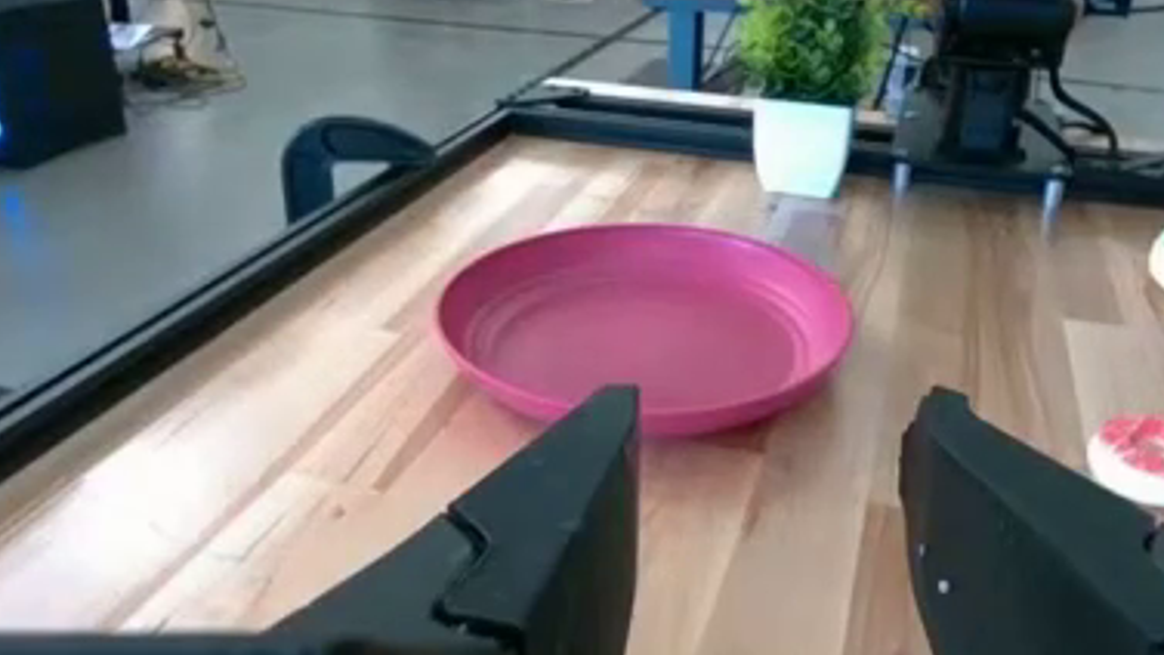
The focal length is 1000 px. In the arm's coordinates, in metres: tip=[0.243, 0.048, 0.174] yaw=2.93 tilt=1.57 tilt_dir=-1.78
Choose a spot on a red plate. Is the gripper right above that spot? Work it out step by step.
Red plate: at (680, 310)
Where the gripper would land: below the image
Offset right in the image ≈ -0.019 m
Offset up in the image ≈ 0.394 m
Image right, in the arm's axes = (cos(yaw), sin(yaw)) = (cos(2.93), sin(2.93)) = (-0.978, 0.210)
Image up, in the arm's axes = (-sin(yaw), cos(yaw)) = (-0.210, -0.978)
Move = offset right * image right + offset up * image up = -0.019 * (-0.978, 0.210) + 0.394 * (-0.210, -0.978) = (-0.064, -0.389) m
Goal = tip + move = (0.243, 0.048) + (-0.064, -0.389) = (0.179, -0.341) m
Distance to move = sqrt((-0.064)^2 + (-0.389)^2) = 0.394 m
Lined up (within 0.02 m)? 0.394 >= 0.02, so no
